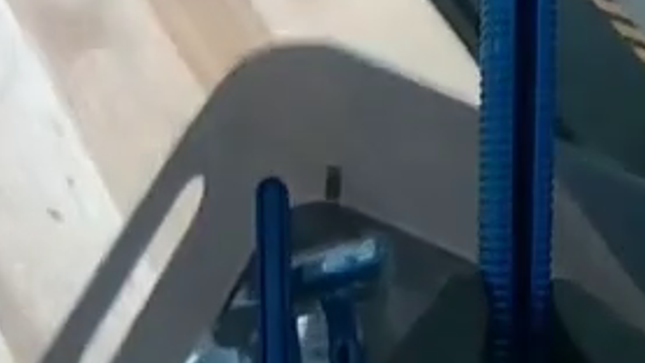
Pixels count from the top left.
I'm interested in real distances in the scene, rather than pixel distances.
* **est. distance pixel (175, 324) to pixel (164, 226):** 3.3cm
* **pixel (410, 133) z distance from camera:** 20.8cm
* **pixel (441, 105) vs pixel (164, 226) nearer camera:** pixel (441, 105)
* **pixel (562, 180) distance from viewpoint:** 19.4cm
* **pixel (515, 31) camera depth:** 9.7cm
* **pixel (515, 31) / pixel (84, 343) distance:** 12.3cm
